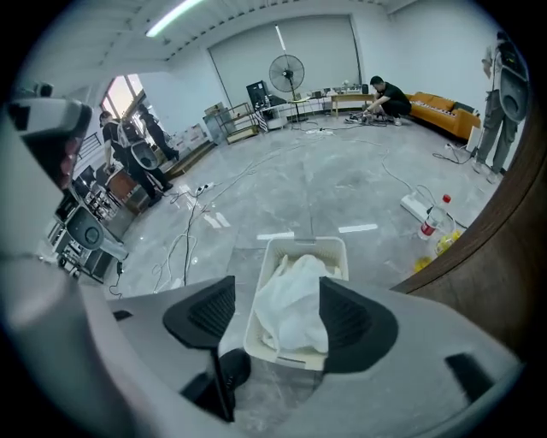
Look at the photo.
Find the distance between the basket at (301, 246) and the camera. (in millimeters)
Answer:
452 mm
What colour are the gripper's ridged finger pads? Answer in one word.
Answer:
Black
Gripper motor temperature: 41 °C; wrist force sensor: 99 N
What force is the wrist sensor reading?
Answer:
The wrist force sensor is reading 99 N.
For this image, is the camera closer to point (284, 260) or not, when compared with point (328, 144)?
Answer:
yes
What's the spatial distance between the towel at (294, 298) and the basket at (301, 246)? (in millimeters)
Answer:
186 mm
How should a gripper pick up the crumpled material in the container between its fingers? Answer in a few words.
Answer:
Pinch a raised fold, lift gently
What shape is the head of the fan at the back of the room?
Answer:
The head of the fan is round.
